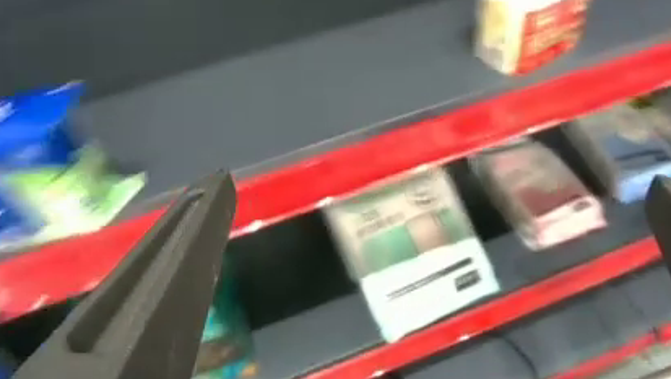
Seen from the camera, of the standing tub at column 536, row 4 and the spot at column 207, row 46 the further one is the spot at column 207, row 46.
